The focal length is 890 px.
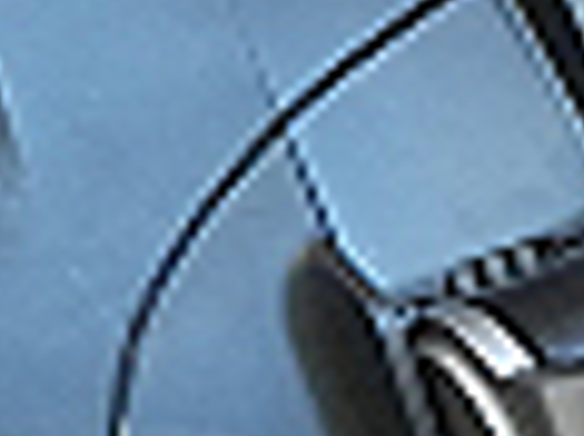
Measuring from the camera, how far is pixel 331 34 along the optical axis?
1.646 ft

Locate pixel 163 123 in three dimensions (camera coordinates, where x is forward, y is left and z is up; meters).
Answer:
(0.440, 0.063, 0.046)

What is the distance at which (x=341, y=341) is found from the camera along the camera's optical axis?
0.427m

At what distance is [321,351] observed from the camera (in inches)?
16.73

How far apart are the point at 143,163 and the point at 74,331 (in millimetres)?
87

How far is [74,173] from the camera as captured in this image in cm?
42.5

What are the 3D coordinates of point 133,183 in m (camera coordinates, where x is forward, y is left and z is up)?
(0.430, 0.075, 0.016)

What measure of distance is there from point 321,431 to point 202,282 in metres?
0.090

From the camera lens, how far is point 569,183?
0.511 meters

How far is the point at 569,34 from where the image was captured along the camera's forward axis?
513 mm

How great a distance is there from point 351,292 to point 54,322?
13.8 centimetres

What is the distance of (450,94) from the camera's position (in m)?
0.509

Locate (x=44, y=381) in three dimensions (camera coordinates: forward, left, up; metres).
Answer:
(0.401, 0.110, -0.073)

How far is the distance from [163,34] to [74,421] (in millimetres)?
192

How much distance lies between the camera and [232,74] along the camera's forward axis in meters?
0.454

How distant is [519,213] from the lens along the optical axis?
499 millimetres
